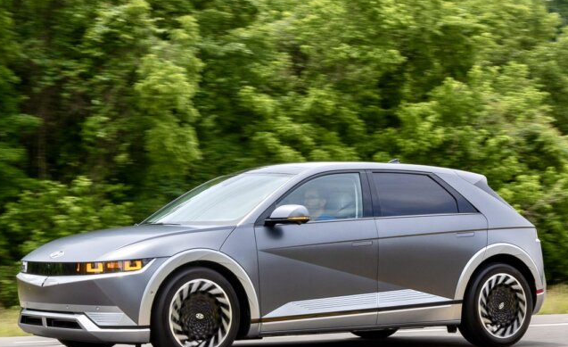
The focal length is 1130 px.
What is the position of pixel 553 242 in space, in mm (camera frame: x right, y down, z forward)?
(7349, 1873, 30654)

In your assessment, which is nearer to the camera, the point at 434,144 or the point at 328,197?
the point at 328,197

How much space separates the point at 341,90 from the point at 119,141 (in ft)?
21.2

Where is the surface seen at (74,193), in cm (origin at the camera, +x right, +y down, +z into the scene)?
(-409, 38, 2198)

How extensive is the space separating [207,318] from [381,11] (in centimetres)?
1946

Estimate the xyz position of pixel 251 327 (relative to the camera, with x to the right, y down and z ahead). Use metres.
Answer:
(-0.26, 1.25, 9.10)

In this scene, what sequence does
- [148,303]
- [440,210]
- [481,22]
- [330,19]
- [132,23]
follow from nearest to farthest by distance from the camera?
[148,303], [440,210], [132,23], [330,19], [481,22]

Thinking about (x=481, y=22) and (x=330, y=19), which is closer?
(x=330, y=19)

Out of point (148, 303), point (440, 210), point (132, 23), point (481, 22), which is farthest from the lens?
point (481, 22)

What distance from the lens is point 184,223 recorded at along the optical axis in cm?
964

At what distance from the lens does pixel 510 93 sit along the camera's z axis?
30510 mm

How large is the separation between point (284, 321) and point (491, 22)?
2515cm

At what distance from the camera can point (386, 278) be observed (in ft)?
32.4

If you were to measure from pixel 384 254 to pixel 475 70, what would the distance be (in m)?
19.0

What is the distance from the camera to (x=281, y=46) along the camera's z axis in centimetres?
2647

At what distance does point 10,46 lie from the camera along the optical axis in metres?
21.7

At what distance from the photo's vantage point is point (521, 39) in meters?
38.5

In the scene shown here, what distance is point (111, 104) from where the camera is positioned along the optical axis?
22.4m

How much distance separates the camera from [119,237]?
29.4ft

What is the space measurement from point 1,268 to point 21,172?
1.91 meters

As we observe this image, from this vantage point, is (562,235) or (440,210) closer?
(440,210)

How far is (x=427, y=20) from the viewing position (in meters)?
28.4

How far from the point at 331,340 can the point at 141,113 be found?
11426mm
